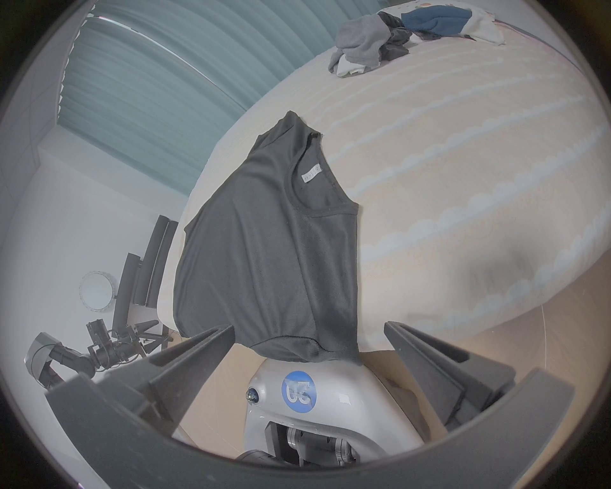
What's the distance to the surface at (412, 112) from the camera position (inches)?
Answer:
6.3 in
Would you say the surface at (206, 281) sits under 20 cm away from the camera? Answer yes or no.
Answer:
no
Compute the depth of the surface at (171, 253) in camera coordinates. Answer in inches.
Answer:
28.1 in
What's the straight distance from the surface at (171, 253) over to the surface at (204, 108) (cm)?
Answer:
146.4 cm
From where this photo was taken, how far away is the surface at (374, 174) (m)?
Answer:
0.168 m
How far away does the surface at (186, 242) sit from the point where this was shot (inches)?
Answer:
20.5 in
